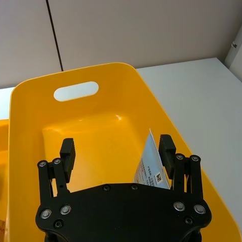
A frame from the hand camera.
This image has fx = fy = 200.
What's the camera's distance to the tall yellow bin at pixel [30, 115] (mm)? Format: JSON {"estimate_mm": 325}
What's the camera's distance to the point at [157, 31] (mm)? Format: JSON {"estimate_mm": 455}
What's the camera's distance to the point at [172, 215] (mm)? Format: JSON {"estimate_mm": 104}
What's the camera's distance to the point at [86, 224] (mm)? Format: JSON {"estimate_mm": 97}
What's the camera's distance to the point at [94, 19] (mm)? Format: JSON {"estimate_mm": 381}
